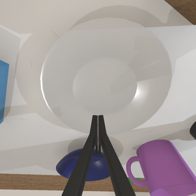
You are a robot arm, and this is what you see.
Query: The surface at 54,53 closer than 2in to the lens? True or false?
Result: false
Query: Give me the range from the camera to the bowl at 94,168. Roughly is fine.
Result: 11in, roughly.
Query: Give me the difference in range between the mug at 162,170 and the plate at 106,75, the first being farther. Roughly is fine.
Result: My estimate is 2in.
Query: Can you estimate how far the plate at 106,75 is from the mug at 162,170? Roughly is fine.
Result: Around 8in.
